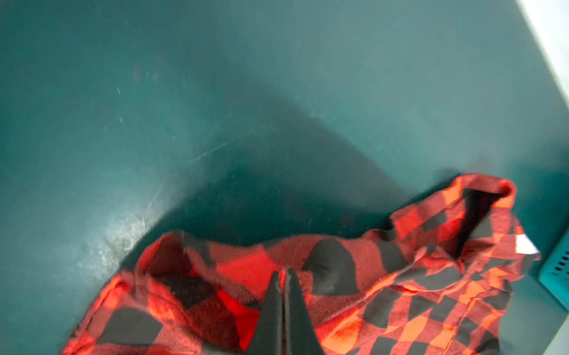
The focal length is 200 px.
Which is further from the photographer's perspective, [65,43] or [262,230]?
[262,230]

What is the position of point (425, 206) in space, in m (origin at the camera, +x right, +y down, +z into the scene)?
(0.172, 0.038, 0.238)

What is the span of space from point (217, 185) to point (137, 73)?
3.60 inches

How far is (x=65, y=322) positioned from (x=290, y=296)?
20.2 centimetres

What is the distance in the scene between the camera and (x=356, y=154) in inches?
7.88

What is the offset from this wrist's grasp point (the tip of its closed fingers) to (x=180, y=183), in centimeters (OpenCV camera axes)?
(-8.1, -4.3, 6.5)

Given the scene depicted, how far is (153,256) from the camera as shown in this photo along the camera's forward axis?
0.156 meters

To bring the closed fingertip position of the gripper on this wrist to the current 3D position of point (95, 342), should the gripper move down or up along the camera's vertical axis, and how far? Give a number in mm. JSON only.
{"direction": "down", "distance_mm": 77}

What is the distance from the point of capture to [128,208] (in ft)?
0.499

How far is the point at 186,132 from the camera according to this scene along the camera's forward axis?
152 millimetres

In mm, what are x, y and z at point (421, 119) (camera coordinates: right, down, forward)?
(150, -54, 214)

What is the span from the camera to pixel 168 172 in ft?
0.507

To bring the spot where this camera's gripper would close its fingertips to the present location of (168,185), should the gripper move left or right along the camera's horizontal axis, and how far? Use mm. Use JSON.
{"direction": "left", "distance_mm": 89}

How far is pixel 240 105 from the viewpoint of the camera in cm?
15.9

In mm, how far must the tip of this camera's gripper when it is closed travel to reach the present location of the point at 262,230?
96

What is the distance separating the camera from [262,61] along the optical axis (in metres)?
0.157

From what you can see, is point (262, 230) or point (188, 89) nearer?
point (188, 89)

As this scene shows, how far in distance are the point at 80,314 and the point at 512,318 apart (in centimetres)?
65.1

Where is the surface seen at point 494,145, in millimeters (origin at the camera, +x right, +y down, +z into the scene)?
(276, -33, 258)

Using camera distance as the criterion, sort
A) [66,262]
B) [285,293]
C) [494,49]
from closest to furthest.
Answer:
1. [285,293]
2. [66,262]
3. [494,49]

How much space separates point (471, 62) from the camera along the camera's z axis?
0.715ft

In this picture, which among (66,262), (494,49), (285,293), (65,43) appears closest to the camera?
(285,293)

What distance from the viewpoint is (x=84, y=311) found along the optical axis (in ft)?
0.522

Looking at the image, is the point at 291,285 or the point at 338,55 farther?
the point at 338,55

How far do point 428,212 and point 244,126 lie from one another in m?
0.235

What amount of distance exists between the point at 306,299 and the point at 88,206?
0.167 m

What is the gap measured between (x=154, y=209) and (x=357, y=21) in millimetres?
224
